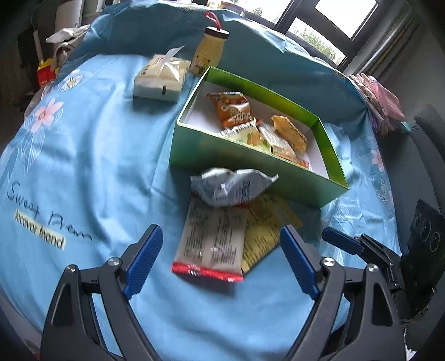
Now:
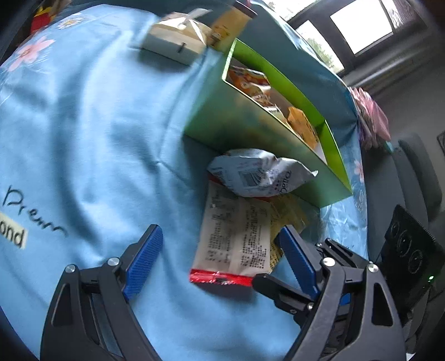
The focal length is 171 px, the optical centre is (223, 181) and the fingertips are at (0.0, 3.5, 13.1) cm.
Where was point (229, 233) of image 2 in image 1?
[202, 235]
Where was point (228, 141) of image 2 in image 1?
[209, 163]
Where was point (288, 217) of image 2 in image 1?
[270, 221]
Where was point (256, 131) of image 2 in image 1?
[228, 151]
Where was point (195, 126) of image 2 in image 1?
[175, 158]
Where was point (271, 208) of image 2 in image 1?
[249, 213]
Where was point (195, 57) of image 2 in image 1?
[178, 94]
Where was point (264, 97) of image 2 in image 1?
[243, 114]
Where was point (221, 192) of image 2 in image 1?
[199, 205]
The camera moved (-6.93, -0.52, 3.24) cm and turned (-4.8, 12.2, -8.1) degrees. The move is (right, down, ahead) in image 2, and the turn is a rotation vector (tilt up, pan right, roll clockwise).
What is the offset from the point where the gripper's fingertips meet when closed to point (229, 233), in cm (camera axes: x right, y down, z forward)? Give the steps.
Same point in image 1: (202, 235)
Lens distortion: small
Corrected for the turn = (202, 235) rotated by (4.8, -12.2, 8.1) degrees = (158, 216)
Parallax in x = 158 - 229 = -71 px
Pixels from centre = 158 - 223 = -65 px
Depth = (focal length * move right - pixels from centre * move ahead) / parallax = (171 * (-6.93) - (-65) * 3.24) / (-71) = (-1185.03 - (-210.6)) / (-71) = -974.43 / (-71) = 13.7 cm
Right of the camera = (x - centre x) * depth / focal length = (229 - 223) * 13.7 / 171 = 0.5 cm
Down from the camera = (y - centre y) * depth / focal length = (233 - 181) * 13.7 / 171 = 4.2 cm
Offset = (right, down, depth) - fingertips = (0.5, 4.2, 13.7) - (0.0, 3.5, 13.1) = (0.5, 0.7, 0.6) cm
Would closing now pinch that exact spot? maybe
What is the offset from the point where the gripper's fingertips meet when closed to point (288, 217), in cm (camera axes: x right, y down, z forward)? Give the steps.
Same point in image 1: (270, 221)
Lens distortion: small
Corrected for the turn = (270, 221) rotated by (4.8, -12.2, 8.1) degrees = (227, 209)
Parallax in x = 227 - 288 = -61 px
Pixels from centre = 227 - 223 = 4 px
Depth = (focal length * move right - pixels from centre * move ahead) / parallax = (171 * (-6.93) - 4 * 3.24) / (-61) = (-1185.03 - 12.96) / (-61) = -1197.99 / (-61) = 19.6 cm
Right of the camera: about 8.0 cm
Down from the camera: about 4.4 cm
Offset = (right, down, depth) - fingertips = (8.0, 4.4, 19.6) - (0.0, 3.5, 13.1) = (8.0, 0.9, 6.5) cm
Would closing now pinch that exact spot? no
